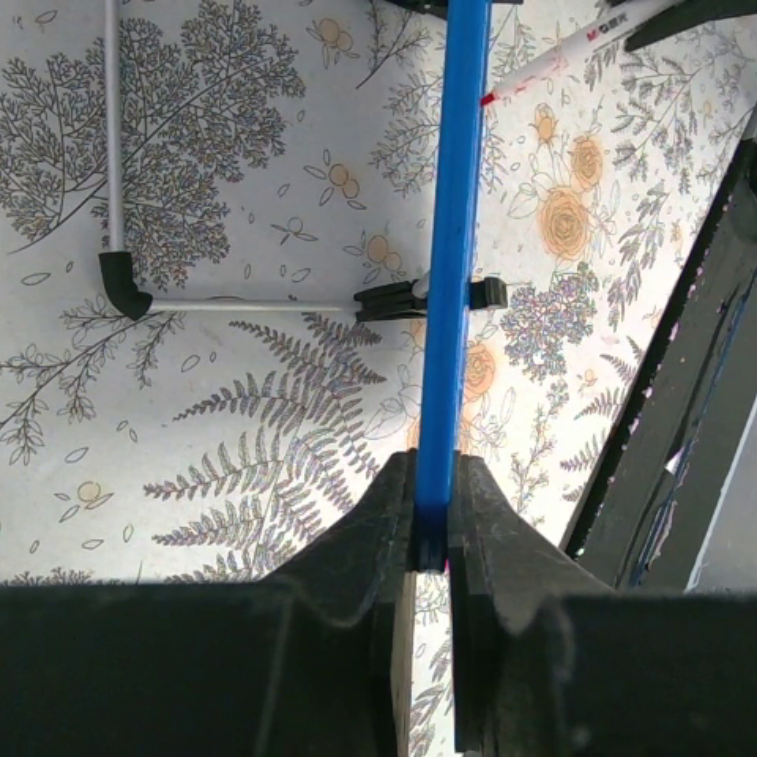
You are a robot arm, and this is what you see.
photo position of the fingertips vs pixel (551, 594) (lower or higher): higher
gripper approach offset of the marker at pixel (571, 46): 17 centimeters
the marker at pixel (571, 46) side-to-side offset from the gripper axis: right 5 centimeters
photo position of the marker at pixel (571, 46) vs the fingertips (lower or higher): higher
